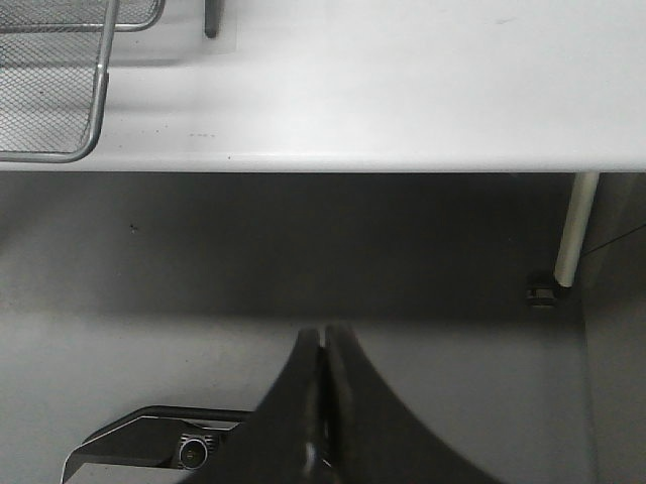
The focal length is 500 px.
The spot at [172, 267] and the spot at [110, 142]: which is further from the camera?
the spot at [172, 267]

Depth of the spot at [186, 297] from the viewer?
1.181 m

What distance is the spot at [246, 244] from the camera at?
1.204 m

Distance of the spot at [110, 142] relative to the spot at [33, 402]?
0.985 m

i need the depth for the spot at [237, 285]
1.178 m

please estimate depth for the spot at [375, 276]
1.155 m

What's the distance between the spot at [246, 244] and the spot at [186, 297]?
0.189 m

